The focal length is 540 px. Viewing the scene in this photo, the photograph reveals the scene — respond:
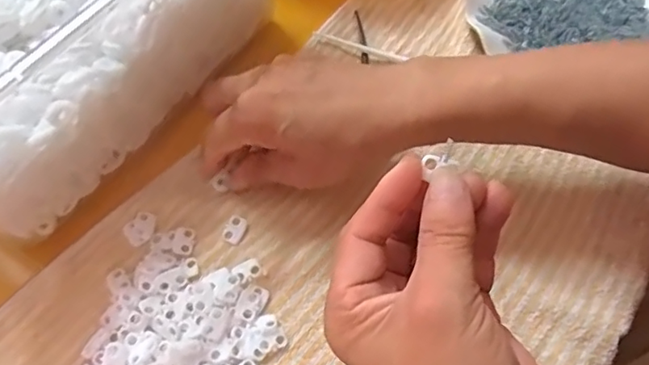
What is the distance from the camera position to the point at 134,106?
1.119ft

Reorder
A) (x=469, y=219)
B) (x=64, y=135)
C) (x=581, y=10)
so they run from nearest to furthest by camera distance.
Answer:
(x=469, y=219), (x=64, y=135), (x=581, y=10)

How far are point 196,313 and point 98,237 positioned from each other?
0.084m

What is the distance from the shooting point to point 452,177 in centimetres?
23.2

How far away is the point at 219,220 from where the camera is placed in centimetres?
35.4

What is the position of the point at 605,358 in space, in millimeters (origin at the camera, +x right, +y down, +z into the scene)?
(163, 103, 315)

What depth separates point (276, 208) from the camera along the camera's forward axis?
35.5 centimetres

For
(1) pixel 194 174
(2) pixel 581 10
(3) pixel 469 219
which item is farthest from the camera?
(2) pixel 581 10

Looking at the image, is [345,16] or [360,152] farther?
[345,16]

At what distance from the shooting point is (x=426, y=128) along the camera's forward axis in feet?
0.985

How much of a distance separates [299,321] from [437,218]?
5.51 inches

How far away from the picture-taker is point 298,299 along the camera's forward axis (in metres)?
0.333

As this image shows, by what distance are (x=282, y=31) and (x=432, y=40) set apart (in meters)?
0.121

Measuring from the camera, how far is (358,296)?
229 millimetres

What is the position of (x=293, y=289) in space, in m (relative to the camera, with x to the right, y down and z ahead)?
(-0.019, 0.066, 0.336)

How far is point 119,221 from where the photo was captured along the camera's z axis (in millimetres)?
351

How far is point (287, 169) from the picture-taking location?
1.053 feet

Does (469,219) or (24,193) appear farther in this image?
(24,193)

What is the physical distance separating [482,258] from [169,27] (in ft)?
0.723

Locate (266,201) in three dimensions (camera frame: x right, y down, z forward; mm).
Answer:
(-38, 12, 357)

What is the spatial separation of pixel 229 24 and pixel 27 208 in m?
0.178

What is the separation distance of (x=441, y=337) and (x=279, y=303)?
15.2 cm

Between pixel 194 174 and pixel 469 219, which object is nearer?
pixel 469 219
